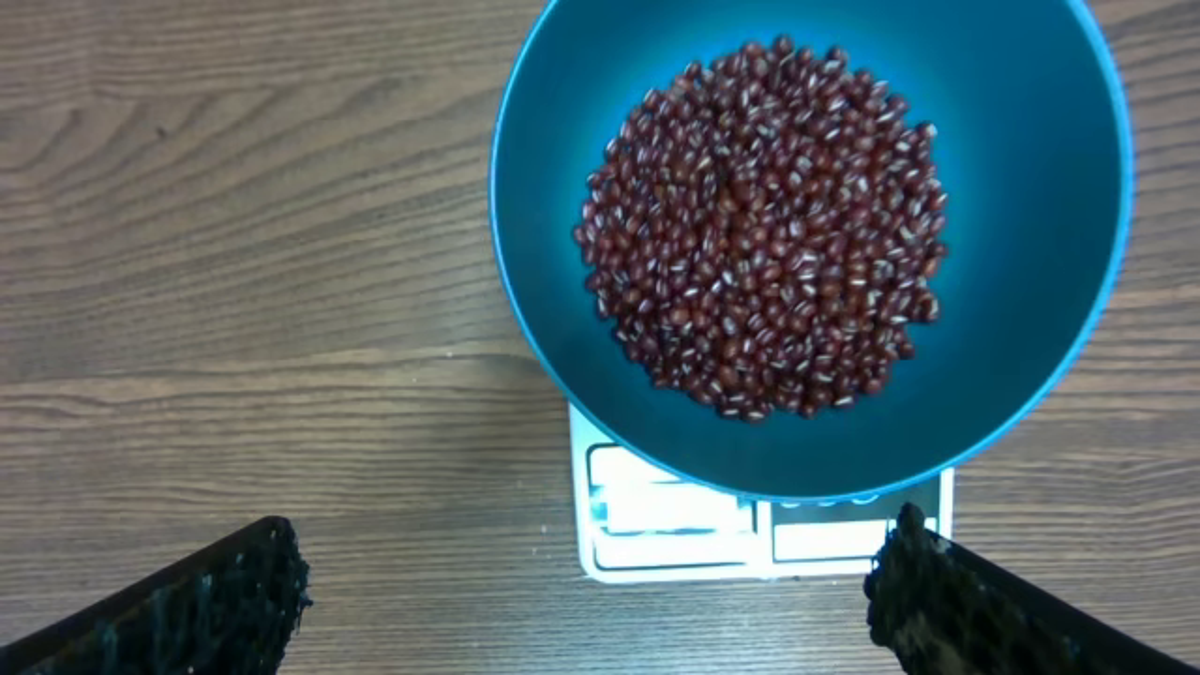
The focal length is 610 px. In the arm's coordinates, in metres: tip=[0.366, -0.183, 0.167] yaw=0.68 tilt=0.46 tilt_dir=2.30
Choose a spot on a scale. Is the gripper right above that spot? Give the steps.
Scale: pixel (668, 531)
Going straight down, the gripper lands at: (609, 415)
Gap right in the picture: about 0.025 m
Gap up in the picture: about -0.047 m
Picture right, in the arm's axes = (cos(yaw), sin(yaw)) = (cos(0.68), sin(0.68)) = (0.778, 0.629)
Picture up, in the arm's axes = (-sin(yaw), cos(yaw)) = (-0.629, 0.778)
Move = gap right * picture right + gap up * picture up = 0.025 * (0.778, 0.629) + (-0.047) * (-0.629, 0.778) = (0.049, -0.021) m
New position = tip + move = (0.366, -0.183) + (0.049, -0.021) = (0.415, -0.204) m
Distance to move = sqrt(0.049^2 + (-0.021)^2) = 0.053 m
Lined up (within 0.02 m)? 0.053 >= 0.02, so no
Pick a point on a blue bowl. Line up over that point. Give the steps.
Blue bowl: pixel (1002, 72)
Going straight down, the gripper lands at: (609, 415)
Gap right in the picture: about 0.115 m
Gap up in the picture: about 0.114 m
Picture right, in the arm's axes = (cos(yaw), sin(yaw)) = (cos(0.68), sin(0.68)) = (0.778, 0.629)
Picture up, in the arm's axes = (-sin(yaw), cos(yaw)) = (-0.629, 0.778)
Move = gap right * picture right + gap up * picture up = 0.115 * (0.778, 0.629) + 0.114 * (-0.629, 0.778) = (0.018, 0.161) m
New position = tip + move = (0.366, -0.183) + (0.018, 0.161) = (0.384, -0.022) m
Distance to move = sqrt(0.018^2 + 0.161^2) = 0.162 m
Lined up to begin with (within 0.02 m)? 0.162 >= 0.02, so no
